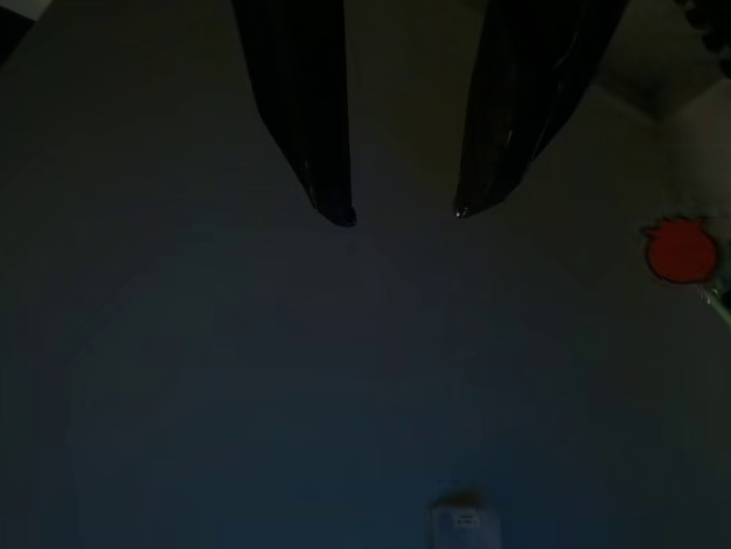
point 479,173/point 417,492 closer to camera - Point 479,173
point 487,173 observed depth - 9.3 cm
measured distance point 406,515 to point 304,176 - 32.9 cm
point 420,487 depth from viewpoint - 36.5 cm
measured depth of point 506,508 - 38.9 cm
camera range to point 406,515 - 35.0 cm
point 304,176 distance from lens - 9.2 cm
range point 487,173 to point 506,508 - 37.6 cm
